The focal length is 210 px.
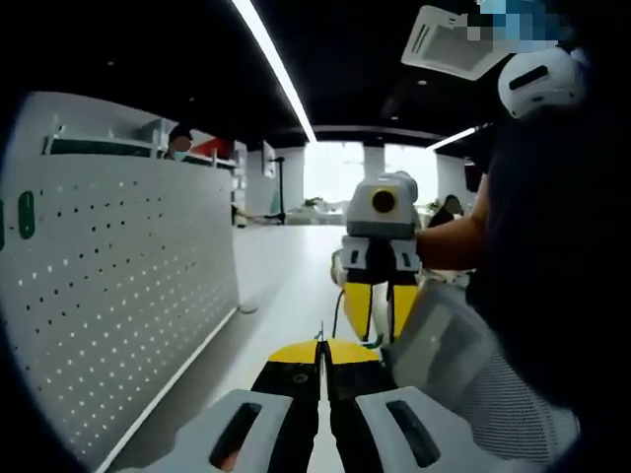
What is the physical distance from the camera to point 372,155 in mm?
5042

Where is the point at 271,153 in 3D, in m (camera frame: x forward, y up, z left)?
(2.138, 0.976, 0.526)

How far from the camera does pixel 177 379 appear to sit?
9.76 inches

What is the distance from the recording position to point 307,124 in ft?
12.560

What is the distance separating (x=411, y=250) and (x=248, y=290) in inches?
22.30

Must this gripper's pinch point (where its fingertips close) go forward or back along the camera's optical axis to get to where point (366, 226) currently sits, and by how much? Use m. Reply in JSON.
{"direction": "forward", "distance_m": 0.096}

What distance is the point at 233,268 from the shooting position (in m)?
0.515

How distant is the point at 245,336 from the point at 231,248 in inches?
8.74

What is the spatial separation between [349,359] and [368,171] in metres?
5.474

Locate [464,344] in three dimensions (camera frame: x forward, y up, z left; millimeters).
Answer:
(213, -144, -203)

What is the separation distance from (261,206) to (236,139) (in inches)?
70.56

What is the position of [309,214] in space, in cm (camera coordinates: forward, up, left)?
(350.2, 45.4, 16.8)

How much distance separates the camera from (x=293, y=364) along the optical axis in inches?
3.11

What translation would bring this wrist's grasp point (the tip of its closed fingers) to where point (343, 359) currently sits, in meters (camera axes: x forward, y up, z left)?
(-0.043, -0.001, -0.013)

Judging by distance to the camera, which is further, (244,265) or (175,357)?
(244,265)

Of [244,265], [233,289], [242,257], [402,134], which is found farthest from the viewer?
[402,134]

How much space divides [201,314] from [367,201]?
383 millimetres

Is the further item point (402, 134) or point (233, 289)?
point (402, 134)

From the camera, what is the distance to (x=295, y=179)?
521.2 centimetres

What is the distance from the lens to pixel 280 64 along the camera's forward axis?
168.6 centimetres

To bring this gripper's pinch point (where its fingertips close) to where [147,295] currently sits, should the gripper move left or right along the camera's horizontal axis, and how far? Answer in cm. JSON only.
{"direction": "left", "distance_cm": 25.2}

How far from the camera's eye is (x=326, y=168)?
5.159m

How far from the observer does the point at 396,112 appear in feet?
11.256

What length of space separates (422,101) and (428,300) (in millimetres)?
3970

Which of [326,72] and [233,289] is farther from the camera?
[326,72]

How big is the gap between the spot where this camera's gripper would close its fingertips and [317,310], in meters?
0.433

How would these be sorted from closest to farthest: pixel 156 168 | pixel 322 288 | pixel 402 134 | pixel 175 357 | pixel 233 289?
pixel 156 168, pixel 175 357, pixel 233 289, pixel 322 288, pixel 402 134
